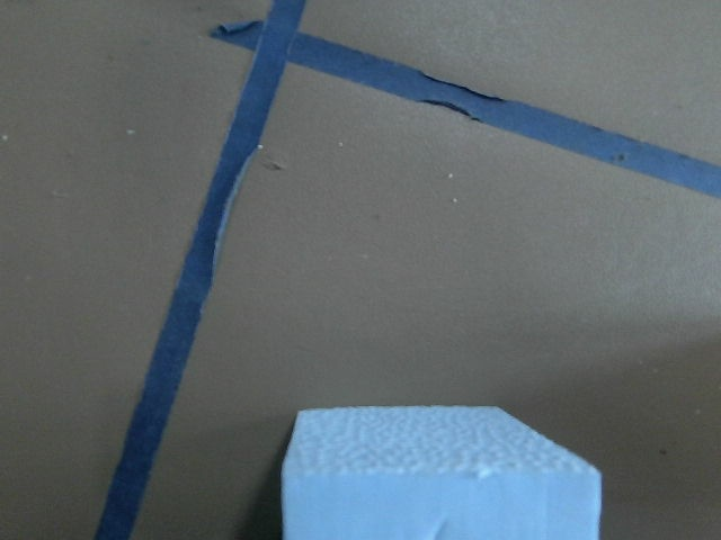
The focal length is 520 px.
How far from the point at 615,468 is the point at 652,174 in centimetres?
9.2

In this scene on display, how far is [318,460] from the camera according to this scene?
0.337 ft

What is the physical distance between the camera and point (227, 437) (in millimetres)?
150

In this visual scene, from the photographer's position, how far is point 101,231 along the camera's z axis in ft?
0.496

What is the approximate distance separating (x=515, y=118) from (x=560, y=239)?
0.132ft

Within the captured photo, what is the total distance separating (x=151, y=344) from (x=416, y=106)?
0.349 ft

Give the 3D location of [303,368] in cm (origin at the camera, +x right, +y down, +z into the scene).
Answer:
(-1.7, 2.9, 15.3)

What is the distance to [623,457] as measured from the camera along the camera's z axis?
158 millimetres

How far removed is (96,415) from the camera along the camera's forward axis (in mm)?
147

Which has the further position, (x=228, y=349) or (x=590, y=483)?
(x=228, y=349)

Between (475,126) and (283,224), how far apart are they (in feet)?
0.219

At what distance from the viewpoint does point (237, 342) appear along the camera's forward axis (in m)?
0.152

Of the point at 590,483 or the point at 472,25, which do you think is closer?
the point at 590,483

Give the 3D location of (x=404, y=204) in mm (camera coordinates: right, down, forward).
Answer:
(13, -20, 158)

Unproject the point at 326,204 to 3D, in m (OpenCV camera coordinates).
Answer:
(-0.011, -0.019, 0.157)

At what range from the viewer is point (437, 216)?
0.159 metres

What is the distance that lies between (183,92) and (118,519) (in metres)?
0.124

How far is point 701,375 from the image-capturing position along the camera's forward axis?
161 millimetres

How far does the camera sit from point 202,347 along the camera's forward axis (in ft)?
0.495

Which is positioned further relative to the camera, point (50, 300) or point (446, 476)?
point (50, 300)

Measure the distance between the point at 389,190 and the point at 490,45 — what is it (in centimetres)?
5.7
